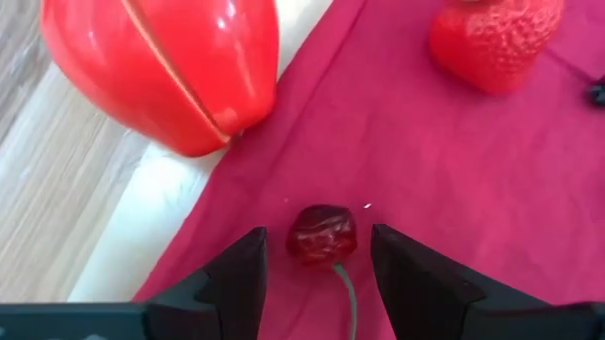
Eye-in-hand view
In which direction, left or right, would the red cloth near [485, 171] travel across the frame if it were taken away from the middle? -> right
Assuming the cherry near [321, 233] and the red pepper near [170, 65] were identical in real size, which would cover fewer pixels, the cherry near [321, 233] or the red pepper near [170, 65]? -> the cherry
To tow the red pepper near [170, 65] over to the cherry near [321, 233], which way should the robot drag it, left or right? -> right
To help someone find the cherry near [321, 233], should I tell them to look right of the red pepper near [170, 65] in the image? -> yes
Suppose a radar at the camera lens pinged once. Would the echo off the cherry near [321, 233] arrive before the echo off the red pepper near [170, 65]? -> no
